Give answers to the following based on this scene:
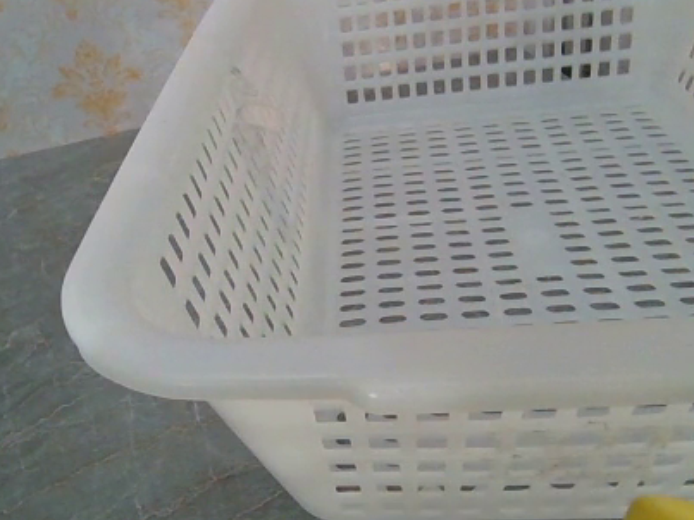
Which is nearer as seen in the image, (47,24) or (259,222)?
(259,222)

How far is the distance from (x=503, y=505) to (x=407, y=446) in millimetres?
46

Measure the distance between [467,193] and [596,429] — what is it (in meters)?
0.20

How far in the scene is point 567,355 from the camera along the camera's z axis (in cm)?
11.0

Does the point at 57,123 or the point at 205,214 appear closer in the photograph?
the point at 205,214

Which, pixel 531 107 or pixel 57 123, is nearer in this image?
pixel 531 107

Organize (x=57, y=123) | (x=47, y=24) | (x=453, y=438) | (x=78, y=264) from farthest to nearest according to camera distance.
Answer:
(x=57, y=123)
(x=47, y=24)
(x=453, y=438)
(x=78, y=264)

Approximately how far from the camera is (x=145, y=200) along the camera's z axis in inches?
6.53

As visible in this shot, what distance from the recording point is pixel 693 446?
15.8cm

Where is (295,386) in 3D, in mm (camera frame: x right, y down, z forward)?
(-9, 21, 111)

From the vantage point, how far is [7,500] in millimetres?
219

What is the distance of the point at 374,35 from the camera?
1.325 ft

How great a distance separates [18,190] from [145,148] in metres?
0.27

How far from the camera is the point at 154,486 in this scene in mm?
219

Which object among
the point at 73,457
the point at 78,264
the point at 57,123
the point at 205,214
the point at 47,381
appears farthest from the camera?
the point at 57,123

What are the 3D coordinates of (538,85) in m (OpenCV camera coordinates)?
(0.111, -0.102, 0.407)

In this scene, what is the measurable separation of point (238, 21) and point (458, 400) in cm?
23.6

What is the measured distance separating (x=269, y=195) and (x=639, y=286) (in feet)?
0.49

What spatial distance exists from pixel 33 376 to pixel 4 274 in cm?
9.0

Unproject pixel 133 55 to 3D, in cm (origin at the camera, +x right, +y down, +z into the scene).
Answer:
(-14.5, -13.9, 44.8)

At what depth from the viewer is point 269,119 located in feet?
1.00

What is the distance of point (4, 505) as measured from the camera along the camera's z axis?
21.7cm

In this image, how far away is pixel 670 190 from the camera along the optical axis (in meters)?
0.33
